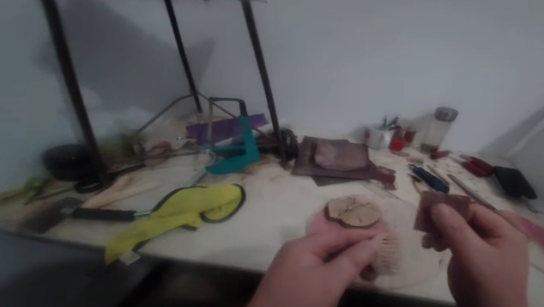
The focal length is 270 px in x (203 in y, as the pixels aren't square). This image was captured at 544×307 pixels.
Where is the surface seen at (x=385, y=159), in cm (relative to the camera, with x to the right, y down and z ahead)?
(34.9, 2.1, 78.3)

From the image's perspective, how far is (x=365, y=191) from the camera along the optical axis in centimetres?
63.6

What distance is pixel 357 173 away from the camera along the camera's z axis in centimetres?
71.1

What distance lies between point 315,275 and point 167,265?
104.3 centimetres

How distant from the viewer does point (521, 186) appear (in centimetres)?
59.2

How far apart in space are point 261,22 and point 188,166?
0.989 m

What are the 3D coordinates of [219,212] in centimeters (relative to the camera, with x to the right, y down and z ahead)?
(-10.2, 16.2, 59.1)

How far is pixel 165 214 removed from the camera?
569 millimetres

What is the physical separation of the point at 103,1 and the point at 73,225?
0.719 metres

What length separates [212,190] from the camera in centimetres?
61.6

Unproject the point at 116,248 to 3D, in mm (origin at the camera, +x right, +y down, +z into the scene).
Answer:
(-254, 215, 526)

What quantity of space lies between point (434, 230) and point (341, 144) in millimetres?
659

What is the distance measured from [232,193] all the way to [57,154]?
1.226 ft

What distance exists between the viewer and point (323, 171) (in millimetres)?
726

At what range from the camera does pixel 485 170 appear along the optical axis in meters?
0.678

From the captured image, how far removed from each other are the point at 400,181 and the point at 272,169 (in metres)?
0.353

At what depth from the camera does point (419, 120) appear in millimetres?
857

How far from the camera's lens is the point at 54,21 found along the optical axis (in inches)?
19.07
